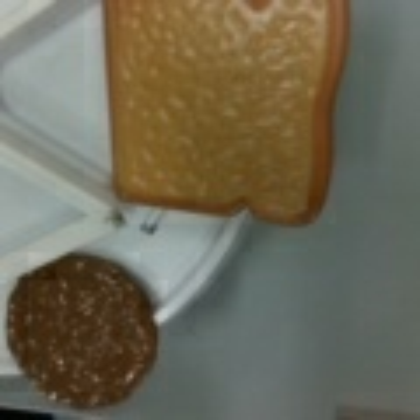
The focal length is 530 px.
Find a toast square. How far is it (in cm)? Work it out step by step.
Pixel: (222, 106)
Endpoints: (110, 112), (330, 112)
Apparent size = 330 − 110 = 220 px
True size ≈ 7.9 cm
Distance = focal length × true size / apparent size = 530 × 7.9 / 220 = 19.0 cm
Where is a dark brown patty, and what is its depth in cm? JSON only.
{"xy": [82, 327], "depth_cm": 23.8}
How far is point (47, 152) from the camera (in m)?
0.211
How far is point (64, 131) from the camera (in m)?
0.212
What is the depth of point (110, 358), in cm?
23.9
